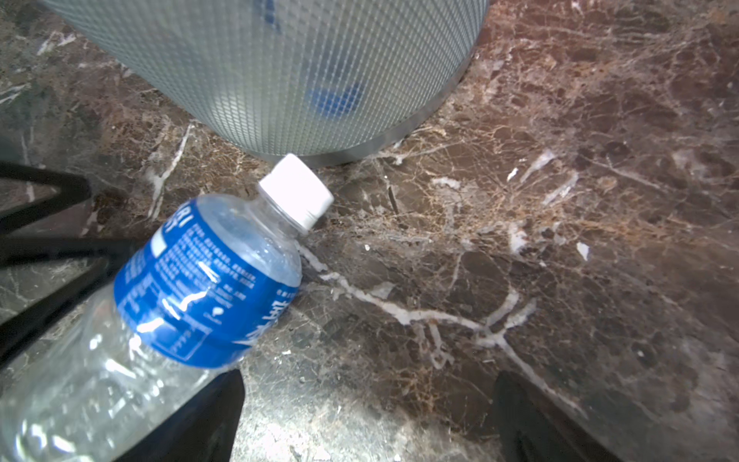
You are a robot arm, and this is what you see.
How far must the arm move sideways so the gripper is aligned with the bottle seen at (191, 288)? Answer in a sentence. Laterally, the bottle seen at (191, 288) lies away from the gripper tips by 6.2 centimeters to the left.
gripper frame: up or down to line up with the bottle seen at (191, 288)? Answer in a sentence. In the tool frame, the vertical direction toward the bottle seen at (191, 288) is up.
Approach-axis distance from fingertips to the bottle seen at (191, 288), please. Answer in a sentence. Projected onto the approach axis, the distance from the fingertips to the bottle seen at (191, 288) comes to 1.6 centimeters.
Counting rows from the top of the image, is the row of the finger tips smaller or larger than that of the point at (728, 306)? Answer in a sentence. The row number is larger for the finger tips.
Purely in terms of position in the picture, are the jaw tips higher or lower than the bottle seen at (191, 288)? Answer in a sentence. The jaw tips are lower in the picture.
